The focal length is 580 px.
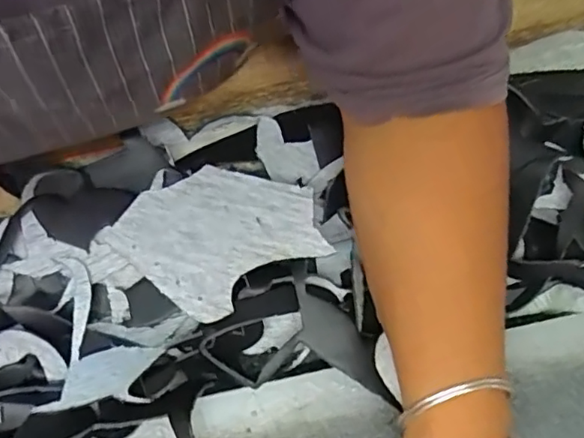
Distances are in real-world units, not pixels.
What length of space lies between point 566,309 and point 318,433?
18.3 cm

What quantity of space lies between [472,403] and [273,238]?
149 millimetres

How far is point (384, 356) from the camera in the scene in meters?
0.351

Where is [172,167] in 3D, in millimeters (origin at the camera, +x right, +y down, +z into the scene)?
(-80, -35, 390)

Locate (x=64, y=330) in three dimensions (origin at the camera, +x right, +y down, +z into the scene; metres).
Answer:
(-0.143, 0.070, 0.364)

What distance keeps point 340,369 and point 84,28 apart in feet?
0.764

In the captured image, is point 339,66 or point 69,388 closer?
point 339,66

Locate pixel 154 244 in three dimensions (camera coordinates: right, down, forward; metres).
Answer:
(-0.089, 0.016, 0.373)

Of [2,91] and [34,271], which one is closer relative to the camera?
[2,91]

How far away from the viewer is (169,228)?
375mm

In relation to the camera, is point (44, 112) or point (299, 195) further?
point (299, 195)

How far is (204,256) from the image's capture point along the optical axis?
36.3cm

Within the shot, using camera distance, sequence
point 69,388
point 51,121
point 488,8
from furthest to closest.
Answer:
point 69,388 > point 488,8 > point 51,121

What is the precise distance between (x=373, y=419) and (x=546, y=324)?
126 mm

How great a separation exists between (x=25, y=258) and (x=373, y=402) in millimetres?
242

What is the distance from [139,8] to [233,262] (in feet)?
0.571

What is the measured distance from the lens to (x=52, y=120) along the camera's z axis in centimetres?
25.7

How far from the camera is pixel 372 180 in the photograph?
338 millimetres

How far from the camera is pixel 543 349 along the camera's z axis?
35.8 cm

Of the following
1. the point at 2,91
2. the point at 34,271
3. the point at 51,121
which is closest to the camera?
the point at 2,91

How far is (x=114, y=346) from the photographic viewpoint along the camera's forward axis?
37.1 cm

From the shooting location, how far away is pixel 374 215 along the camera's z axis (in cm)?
33.4

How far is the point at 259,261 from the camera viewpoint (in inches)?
14.09
